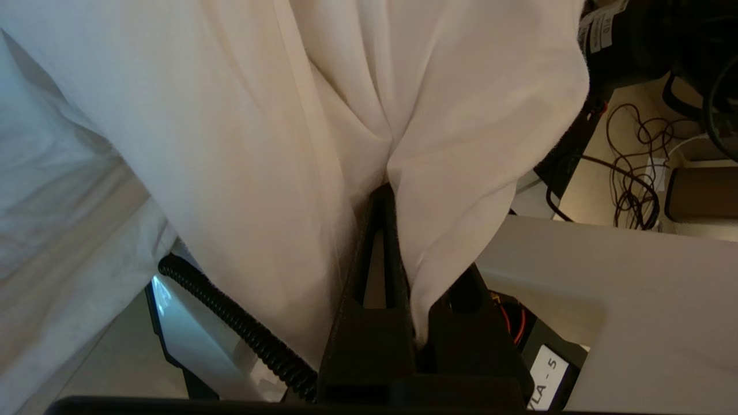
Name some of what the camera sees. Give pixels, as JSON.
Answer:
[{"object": "duvet", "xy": [461, 144]}]

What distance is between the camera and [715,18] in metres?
0.28

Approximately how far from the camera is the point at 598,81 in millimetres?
383

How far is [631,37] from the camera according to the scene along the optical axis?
0.33m
